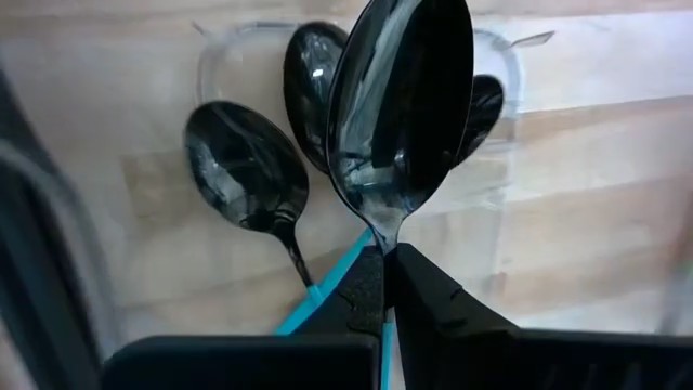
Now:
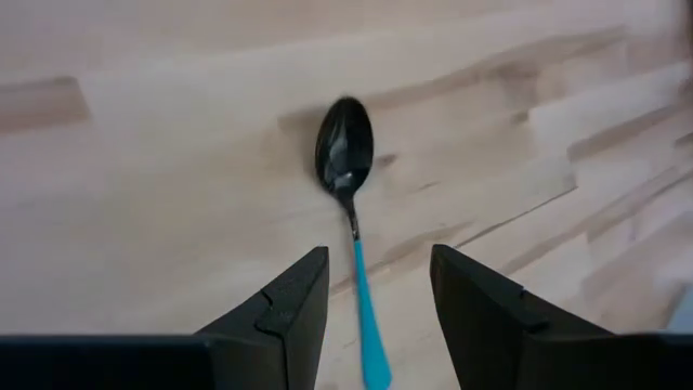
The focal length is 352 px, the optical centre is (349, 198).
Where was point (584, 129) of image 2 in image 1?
out of view
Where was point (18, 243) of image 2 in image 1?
out of view
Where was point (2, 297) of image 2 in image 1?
out of view
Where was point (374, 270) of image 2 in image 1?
out of view
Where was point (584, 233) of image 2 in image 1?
out of view
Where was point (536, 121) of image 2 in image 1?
out of view
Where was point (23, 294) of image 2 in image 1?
out of view
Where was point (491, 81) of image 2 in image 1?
out of view
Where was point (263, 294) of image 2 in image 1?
on the gripper
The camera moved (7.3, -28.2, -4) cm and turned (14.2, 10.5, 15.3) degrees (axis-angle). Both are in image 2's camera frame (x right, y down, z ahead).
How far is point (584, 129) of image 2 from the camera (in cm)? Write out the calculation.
In image 1: out of view, so can't triangulate
Depth ≈ 34.6 cm
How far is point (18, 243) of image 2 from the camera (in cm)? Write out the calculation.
In image 1: out of view, so can't triangulate
Depth ≈ 17.0 cm
